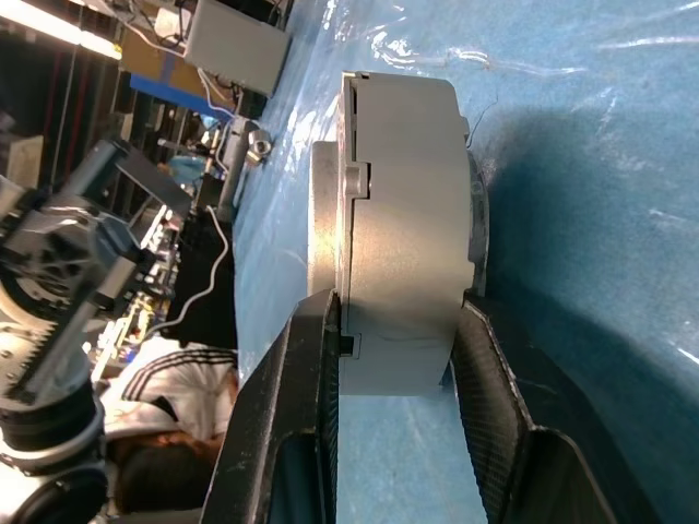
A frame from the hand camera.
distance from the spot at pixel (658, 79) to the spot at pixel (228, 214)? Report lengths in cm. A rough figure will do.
82 centimetres or so.
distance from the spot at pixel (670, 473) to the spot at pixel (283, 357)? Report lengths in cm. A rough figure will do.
7 centimetres or so.
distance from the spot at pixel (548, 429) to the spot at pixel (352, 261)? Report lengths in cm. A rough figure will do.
4 centimetres or so.
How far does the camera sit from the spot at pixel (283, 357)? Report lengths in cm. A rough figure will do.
7 centimetres, roughly.
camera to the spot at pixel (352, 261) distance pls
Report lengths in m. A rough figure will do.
Maybe 0.09 metres.
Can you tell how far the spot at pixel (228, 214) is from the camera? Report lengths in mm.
Estimated at 856 millimetres.
